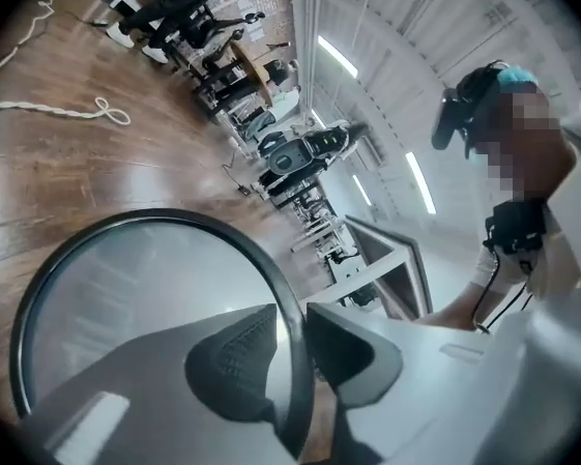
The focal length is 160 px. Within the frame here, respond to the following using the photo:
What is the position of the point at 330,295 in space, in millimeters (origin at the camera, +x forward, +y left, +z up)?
(605, -164, -260)

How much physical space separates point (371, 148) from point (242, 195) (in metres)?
3.657

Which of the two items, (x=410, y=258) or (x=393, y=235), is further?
(x=393, y=235)

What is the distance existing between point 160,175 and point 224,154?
947mm

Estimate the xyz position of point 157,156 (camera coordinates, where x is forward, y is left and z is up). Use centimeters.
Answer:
(49.6, 54.2, 30.6)

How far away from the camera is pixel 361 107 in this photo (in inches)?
101.18

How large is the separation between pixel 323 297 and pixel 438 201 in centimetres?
337.1

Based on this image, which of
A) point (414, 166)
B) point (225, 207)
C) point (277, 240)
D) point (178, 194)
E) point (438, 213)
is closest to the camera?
point (178, 194)

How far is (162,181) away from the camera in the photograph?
0.474 metres

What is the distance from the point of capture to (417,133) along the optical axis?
1990mm

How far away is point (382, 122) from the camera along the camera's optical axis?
256.3 cm

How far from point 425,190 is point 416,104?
55.89 inches

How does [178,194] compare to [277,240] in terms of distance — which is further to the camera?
[277,240]

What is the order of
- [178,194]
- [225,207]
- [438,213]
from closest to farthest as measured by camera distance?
[178,194]
[225,207]
[438,213]

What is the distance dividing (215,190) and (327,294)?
31.23 inches

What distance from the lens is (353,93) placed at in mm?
2522

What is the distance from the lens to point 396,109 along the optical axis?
209.0 cm

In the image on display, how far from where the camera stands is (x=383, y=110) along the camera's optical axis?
239.0 centimetres

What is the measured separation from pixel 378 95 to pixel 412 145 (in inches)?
47.44

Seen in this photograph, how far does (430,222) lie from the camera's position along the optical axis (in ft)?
9.322

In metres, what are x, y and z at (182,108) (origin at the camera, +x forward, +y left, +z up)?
(0.891, 0.844, 0.959)

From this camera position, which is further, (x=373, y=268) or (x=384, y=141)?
(x=384, y=141)

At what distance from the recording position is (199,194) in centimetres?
66.8
